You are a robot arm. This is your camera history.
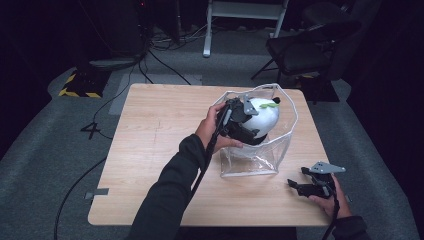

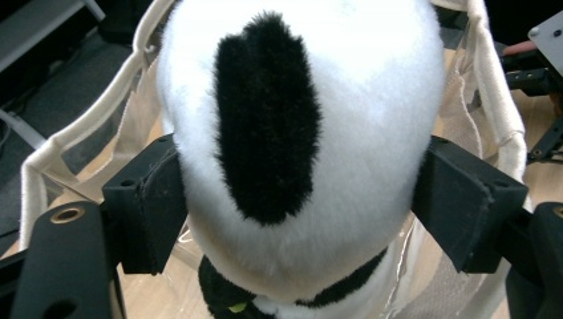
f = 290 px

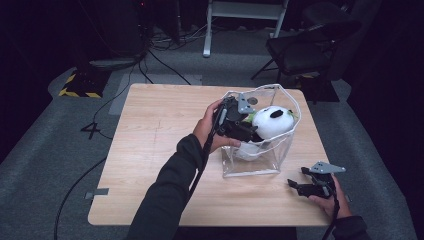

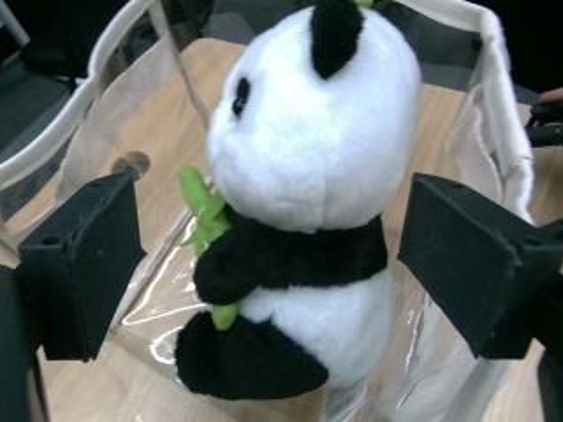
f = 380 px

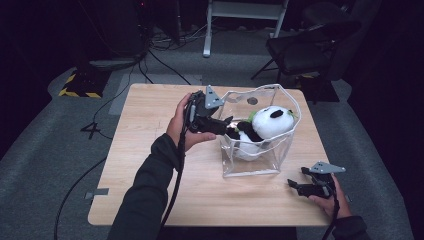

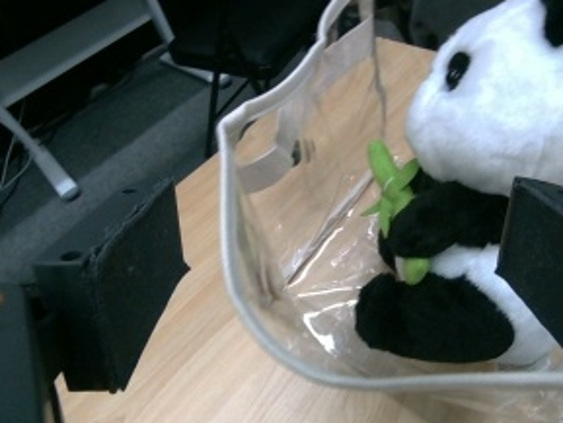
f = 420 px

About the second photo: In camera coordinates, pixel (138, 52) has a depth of 176 mm.
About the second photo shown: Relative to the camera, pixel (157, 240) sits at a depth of 77 mm.
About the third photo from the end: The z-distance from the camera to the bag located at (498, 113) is 165 mm.
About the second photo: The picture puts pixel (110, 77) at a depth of 1559 mm.
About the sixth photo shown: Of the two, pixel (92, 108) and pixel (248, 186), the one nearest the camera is pixel (248, 186).
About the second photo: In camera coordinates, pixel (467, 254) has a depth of 74 mm.
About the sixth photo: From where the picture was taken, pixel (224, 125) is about 196 mm away.
